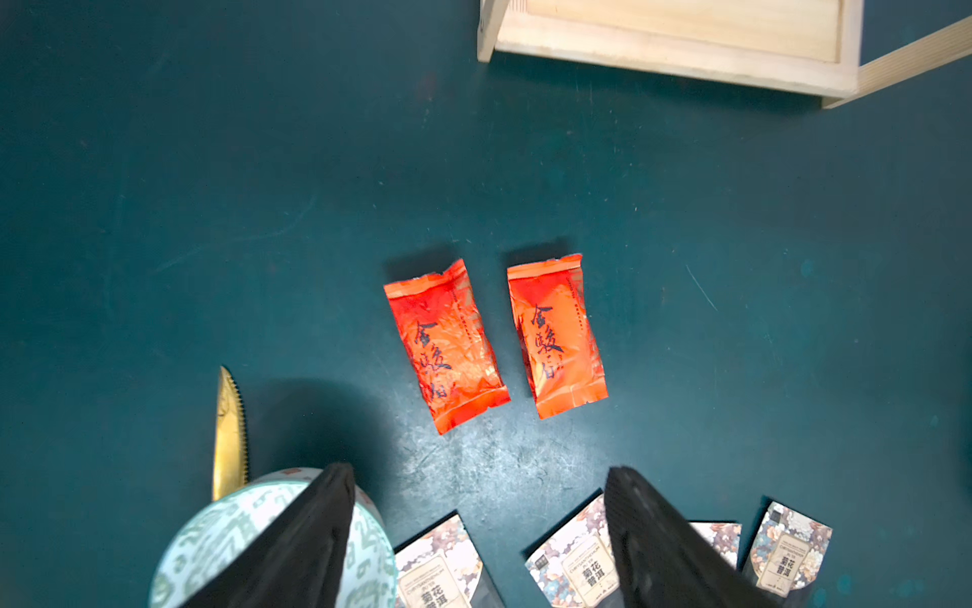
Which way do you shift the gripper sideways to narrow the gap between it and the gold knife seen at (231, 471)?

left

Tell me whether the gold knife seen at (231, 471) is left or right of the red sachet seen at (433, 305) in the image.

left

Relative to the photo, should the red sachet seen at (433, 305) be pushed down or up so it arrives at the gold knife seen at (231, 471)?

down

